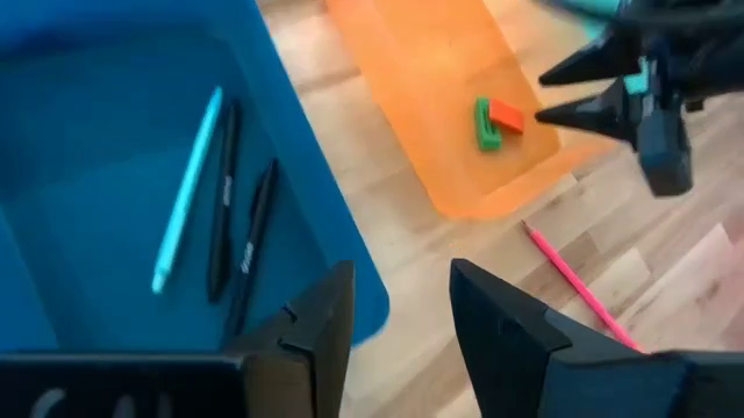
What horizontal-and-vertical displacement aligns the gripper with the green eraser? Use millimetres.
right by 92 mm / up by 9 mm
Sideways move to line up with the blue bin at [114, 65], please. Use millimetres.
left by 190 mm
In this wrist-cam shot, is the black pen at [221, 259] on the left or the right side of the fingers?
left
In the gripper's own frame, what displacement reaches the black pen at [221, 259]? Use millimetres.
left by 114 mm / down by 61 mm / forward by 130 mm
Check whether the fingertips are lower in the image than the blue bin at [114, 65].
yes
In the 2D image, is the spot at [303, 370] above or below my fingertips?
below
